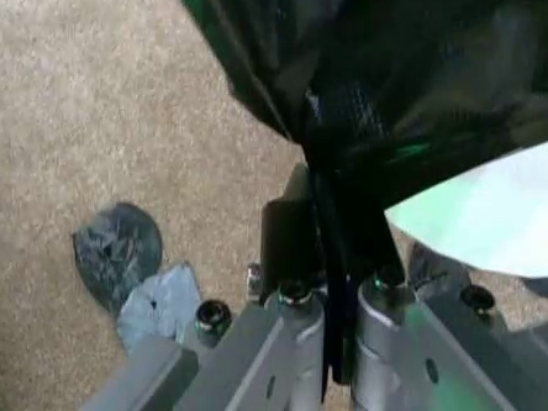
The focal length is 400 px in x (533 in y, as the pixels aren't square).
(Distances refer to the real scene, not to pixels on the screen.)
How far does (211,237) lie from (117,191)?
7.8 centimetres

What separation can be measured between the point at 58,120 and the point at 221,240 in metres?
0.149

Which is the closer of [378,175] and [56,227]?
[378,175]

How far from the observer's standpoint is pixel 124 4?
0.361 meters

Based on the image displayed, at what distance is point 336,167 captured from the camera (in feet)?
0.405

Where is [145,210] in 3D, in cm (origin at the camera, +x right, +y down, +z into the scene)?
(-10.1, 0.2, 31.2)

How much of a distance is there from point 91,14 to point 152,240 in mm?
170

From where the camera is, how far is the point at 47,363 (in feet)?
0.888

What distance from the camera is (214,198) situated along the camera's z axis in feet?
1.086

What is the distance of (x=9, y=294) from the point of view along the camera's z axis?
10.85 inches

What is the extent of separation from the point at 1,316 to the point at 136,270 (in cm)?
9.0

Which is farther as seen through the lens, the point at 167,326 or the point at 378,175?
the point at 167,326

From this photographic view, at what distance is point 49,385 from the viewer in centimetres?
26.8

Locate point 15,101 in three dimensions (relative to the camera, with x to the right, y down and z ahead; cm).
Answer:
(-20.6, -6.2, 31.1)

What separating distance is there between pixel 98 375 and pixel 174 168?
0.128 meters

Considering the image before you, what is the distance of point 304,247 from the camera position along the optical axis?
0.106 meters

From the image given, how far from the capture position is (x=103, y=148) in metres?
0.318

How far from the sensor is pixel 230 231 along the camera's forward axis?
1.073 ft

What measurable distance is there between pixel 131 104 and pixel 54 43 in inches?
3.03

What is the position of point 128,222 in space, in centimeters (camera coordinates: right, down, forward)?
(-11.1, 0.9, 30.5)
